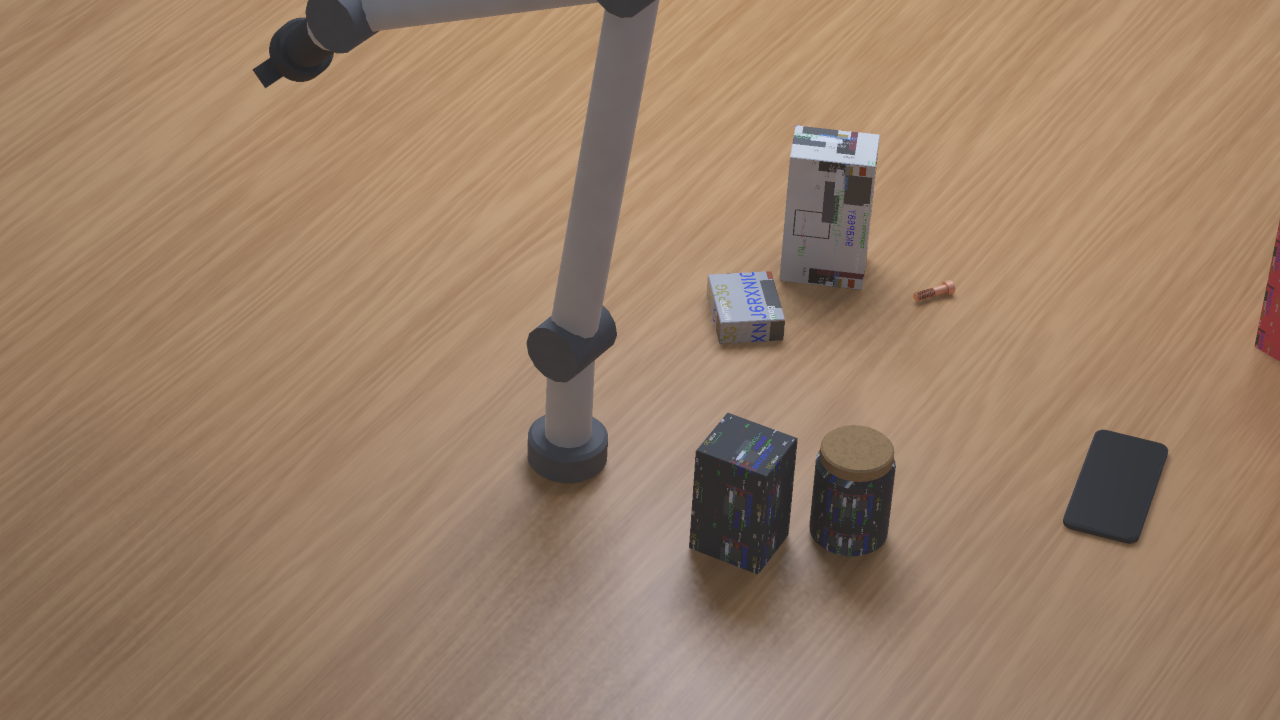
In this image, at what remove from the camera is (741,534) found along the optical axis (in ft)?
10.650

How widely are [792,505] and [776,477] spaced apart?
0.455 feet

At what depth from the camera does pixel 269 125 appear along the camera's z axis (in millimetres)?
3826

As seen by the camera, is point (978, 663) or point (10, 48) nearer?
point (978, 663)

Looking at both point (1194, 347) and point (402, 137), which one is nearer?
point (1194, 347)

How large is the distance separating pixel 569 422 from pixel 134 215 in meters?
0.637

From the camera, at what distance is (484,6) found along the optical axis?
3.049m

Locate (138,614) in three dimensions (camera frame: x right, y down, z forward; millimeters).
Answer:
(-474, 241, 3185)

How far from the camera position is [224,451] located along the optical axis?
3.376 meters

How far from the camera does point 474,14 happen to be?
3.061m

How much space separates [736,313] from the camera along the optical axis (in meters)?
3.542

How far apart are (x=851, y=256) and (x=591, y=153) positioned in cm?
56.9

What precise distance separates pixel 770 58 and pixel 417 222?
53.2cm

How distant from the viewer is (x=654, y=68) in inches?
155.58

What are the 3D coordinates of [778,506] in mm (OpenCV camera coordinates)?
(134, 141, 3252)

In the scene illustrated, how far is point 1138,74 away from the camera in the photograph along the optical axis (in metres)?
3.987

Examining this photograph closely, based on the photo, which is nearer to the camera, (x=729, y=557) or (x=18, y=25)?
(x=729, y=557)
